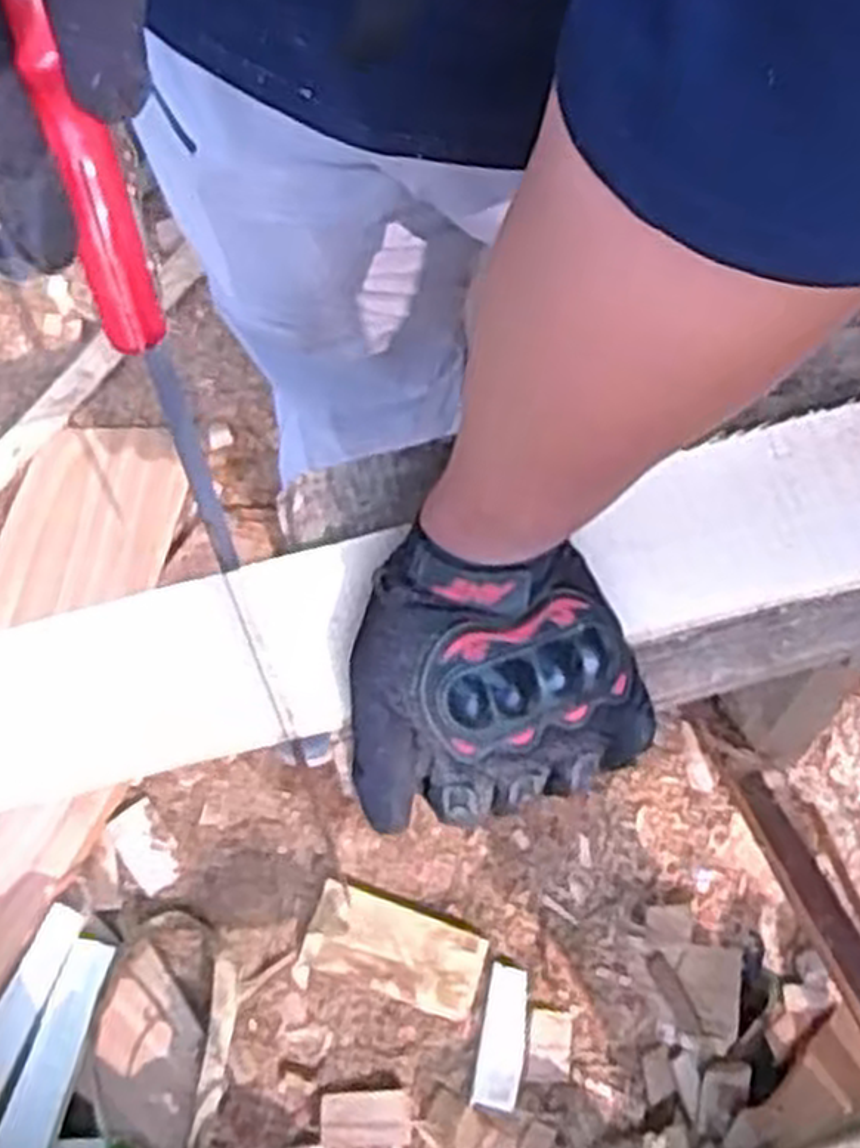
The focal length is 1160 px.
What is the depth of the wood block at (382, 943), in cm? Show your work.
Edges: (309, 921), (482, 981)
Physical span ≈ 17.4 cm
Span in the image = sqrt((482 - 309)^2 + (981 - 921)^2) = 183 px
Depth = focal length * physical span / span in the image = 1160 * 17.4 / 183 = 110.3 cm
